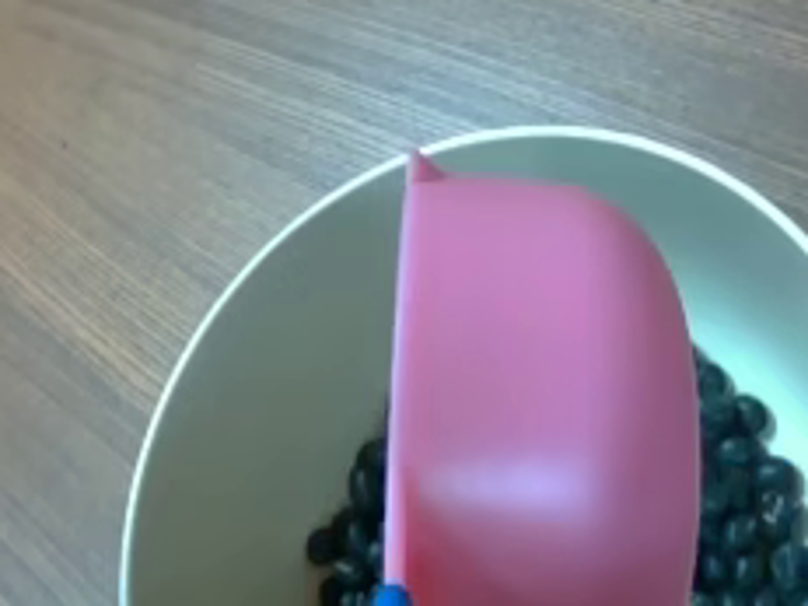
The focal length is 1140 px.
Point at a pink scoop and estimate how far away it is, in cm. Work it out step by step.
Location: (540, 390)
Endpoints: (388, 442), (696, 459)
Apparent size = √((696 - 388)² + (459 - 442)²) = 308 px
Physical size ≈ 3.5 cm
Depth = focal length × physical size / apparent size = 1140 × 3.5 / 308 = 13.0 cm
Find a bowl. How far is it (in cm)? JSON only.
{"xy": [267, 411], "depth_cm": 29.0}
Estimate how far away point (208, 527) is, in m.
0.276
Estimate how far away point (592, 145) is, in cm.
24.1
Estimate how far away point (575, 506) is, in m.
0.120
